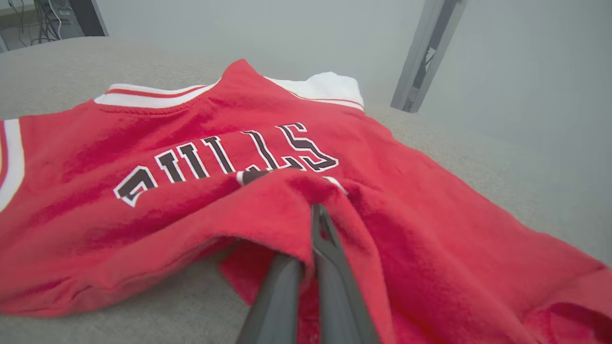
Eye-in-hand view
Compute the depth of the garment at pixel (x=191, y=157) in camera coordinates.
Its depth is about 16.4cm.
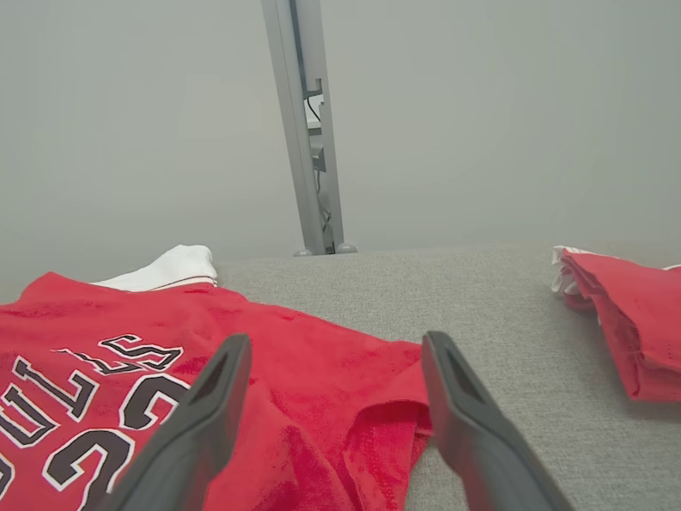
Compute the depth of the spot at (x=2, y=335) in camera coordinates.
Its depth is about 28.1cm.
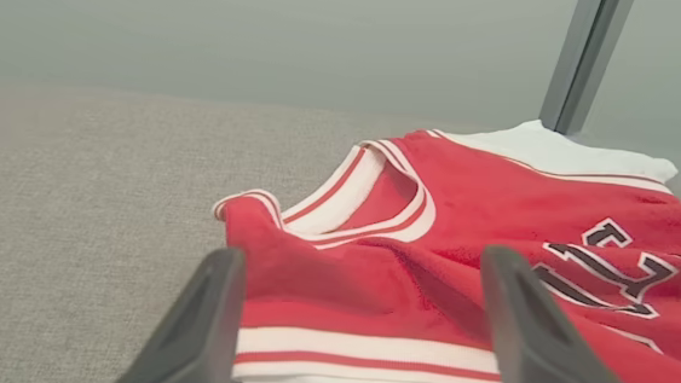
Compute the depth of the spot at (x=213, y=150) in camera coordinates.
Its depth is about 35.2cm.
